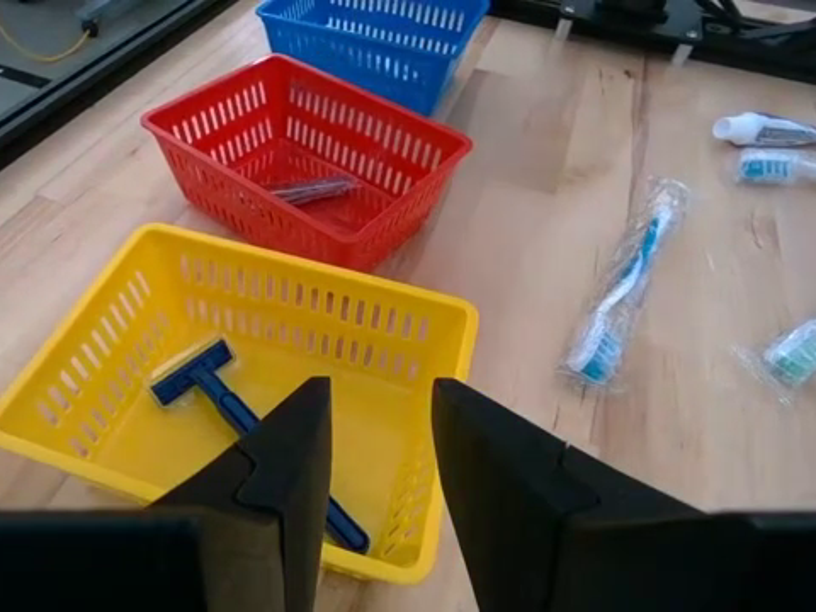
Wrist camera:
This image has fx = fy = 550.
Prompt: How far is the red basket at (279, 126) from me, looking through this camera?
A: 56.4 cm B: 38.0 cm C: 25.6 cm D: 17.2 cm
Response: B

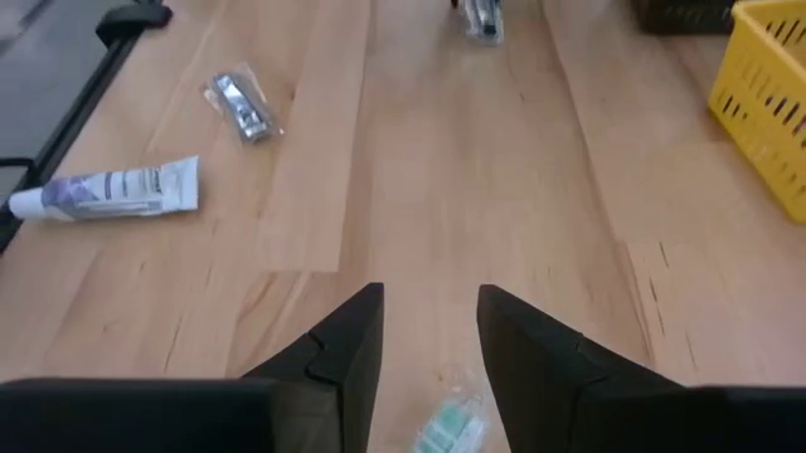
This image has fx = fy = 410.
Prompt: How far is the small yellow plastic basket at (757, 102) from me, looking through this camera?
A: 14.2 cm B: 20.2 cm C: 28.8 cm
Response: B

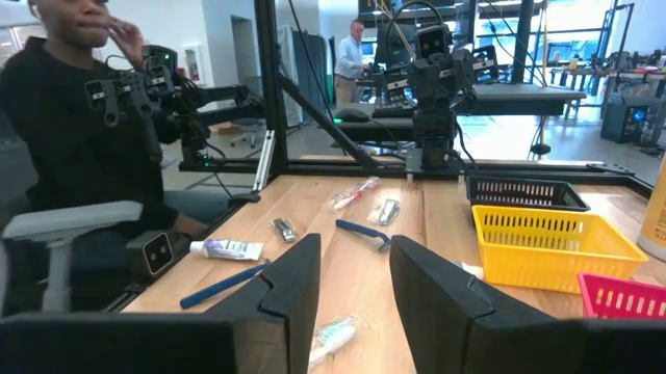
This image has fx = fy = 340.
Prompt: How far is the small yellow plastic basket at (526, 260) from me, looking through this camera?
A: 35.1 cm B: 23.8 cm C: 16.2 cm
Response: A

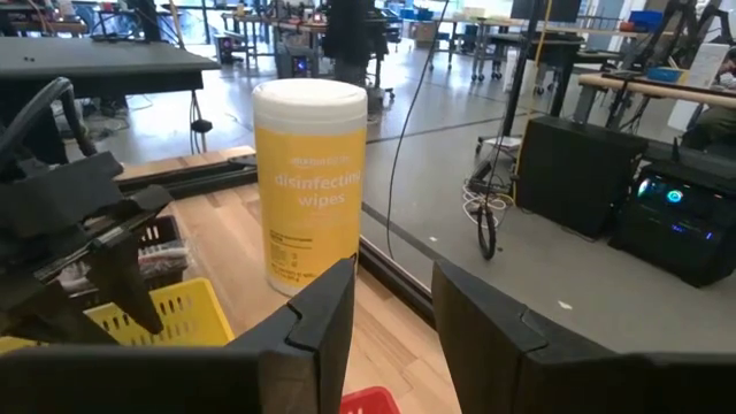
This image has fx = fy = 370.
Prompt: How far is the small yellow plastic basket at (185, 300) from me, looking through this camera?
A: 33.8 cm B: 67.1 cm
Response: A

